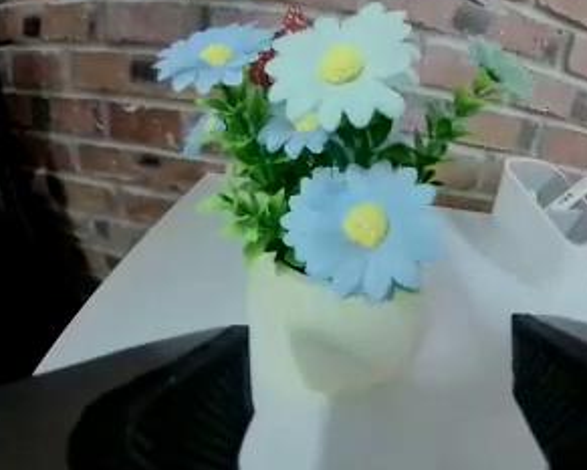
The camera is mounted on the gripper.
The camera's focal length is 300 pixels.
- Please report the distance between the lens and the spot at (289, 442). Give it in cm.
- Estimated at 15.4cm.
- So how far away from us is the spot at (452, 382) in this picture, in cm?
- About 17.7cm.
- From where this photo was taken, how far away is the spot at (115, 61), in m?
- It's about 0.310m away.
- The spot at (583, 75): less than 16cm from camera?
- nope
